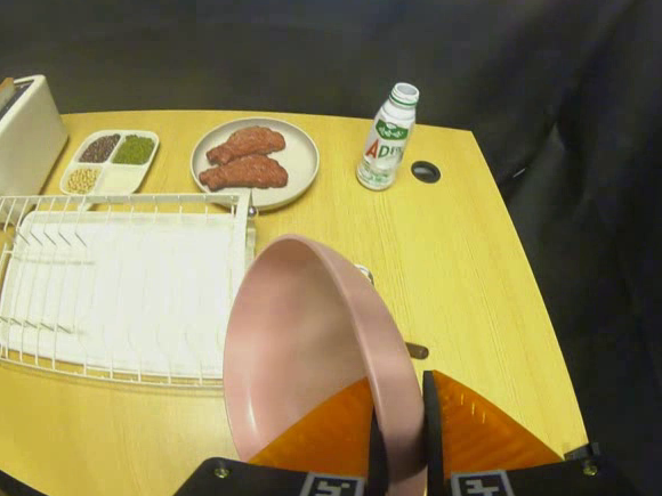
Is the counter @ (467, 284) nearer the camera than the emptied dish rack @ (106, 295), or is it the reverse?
emptied dish rack

